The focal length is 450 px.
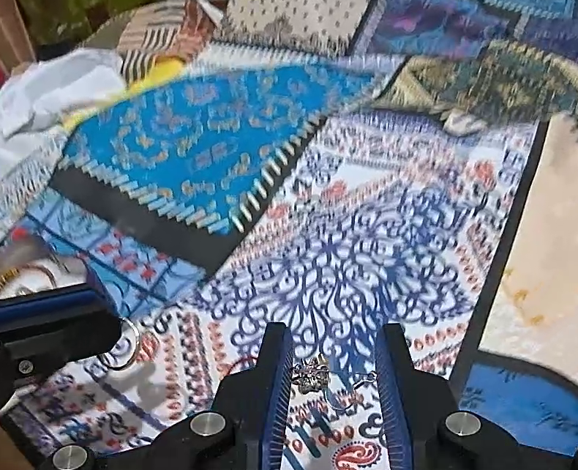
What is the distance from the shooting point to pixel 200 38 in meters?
0.986

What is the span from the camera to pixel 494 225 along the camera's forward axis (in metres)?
0.217

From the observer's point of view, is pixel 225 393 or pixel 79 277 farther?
pixel 79 277

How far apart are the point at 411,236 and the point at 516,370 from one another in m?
0.081

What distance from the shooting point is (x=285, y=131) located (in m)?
0.348

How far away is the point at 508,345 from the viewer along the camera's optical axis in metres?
0.169

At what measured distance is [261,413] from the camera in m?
0.085

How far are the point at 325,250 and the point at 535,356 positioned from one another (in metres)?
0.108

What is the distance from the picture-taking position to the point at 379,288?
0.196 m

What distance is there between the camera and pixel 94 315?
0.468 ft

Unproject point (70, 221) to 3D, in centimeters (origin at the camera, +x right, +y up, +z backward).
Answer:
(-17.3, 1.0, -32.8)

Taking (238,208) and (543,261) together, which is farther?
(238,208)

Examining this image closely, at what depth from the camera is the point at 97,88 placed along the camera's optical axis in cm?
84.3

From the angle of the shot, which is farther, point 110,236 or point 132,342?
point 110,236

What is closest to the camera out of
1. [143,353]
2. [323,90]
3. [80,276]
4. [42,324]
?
[42,324]

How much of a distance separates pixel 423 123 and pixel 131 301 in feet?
0.784

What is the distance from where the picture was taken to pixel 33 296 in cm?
14.3

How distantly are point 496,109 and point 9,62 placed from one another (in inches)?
73.74

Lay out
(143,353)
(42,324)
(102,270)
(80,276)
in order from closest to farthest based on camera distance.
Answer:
(42,324) → (143,353) → (80,276) → (102,270)

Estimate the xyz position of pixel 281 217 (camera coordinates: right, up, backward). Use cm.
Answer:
(-0.5, 1.2, -29.8)

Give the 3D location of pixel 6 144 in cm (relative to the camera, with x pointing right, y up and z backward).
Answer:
(-51.5, 15.9, -69.4)

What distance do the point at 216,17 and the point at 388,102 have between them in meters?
0.719

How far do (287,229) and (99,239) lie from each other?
139mm
